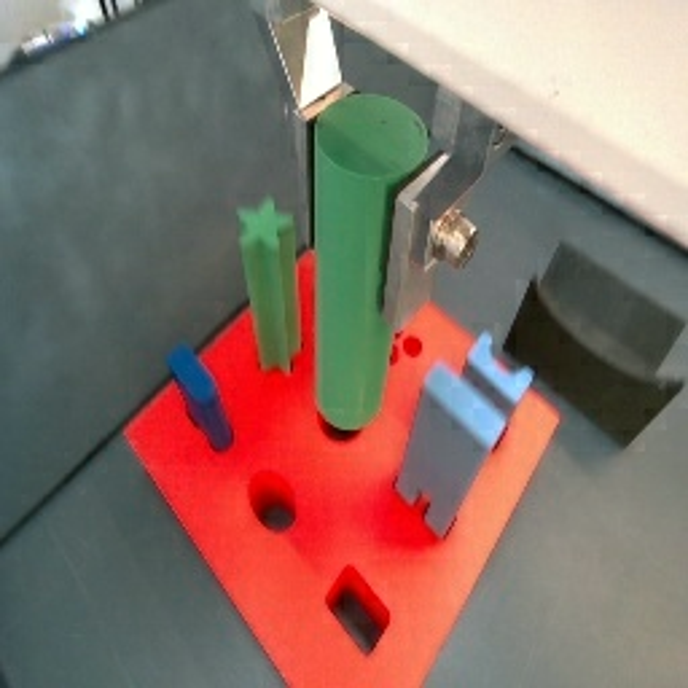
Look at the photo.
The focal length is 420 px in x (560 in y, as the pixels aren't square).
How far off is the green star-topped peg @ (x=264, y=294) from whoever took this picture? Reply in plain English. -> Looking through the camera, the green star-topped peg @ (x=264, y=294) is about 28.1 cm away.
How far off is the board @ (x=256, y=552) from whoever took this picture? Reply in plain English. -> Looking through the camera, the board @ (x=256, y=552) is about 26.7 cm away.
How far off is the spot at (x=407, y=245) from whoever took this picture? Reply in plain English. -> Looking through the camera, the spot at (x=407, y=245) is about 12.2 cm away.
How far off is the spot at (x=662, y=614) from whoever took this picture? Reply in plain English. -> Looking through the camera, the spot at (x=662, y=614) is about 30.1 cm away.
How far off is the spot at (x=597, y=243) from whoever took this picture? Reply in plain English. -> Looking through the camera, the spot at (x=597, y=243) is about 47.4 cm away.
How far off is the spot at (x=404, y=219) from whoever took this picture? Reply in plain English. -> Looking through the camera, the spot at (x=404, y=219) is about 11.7 cm away.
